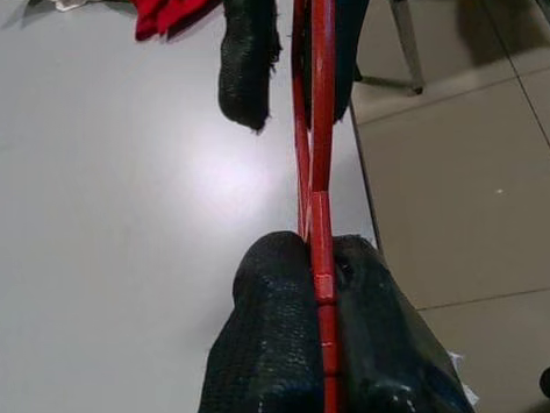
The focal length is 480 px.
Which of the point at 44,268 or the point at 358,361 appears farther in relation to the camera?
the point at 44,268

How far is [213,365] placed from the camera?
6.1 centimetres

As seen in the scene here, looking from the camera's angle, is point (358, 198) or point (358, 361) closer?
point (358, 361)

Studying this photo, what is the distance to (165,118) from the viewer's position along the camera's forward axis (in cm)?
44.9

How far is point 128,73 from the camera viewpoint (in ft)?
1.68

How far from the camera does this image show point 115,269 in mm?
382

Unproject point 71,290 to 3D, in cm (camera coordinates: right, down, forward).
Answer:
(-17.1, 7.1, 39.1)

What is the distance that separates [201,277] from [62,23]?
1.608 ft

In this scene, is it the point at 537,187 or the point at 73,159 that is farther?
the point at 537,187

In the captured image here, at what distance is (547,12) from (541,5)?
0.106 ft

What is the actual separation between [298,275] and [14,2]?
0.87 m

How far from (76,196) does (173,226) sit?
0.434 feet

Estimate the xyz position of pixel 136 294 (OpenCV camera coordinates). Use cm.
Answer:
(-10.7, 6.9, 36.0)

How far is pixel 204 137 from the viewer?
413 millimetres

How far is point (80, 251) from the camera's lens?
0.41 metres

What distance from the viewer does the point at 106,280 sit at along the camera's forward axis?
38.0 cm

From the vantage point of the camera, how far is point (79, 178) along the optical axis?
0.46 metres

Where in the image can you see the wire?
(316,148)
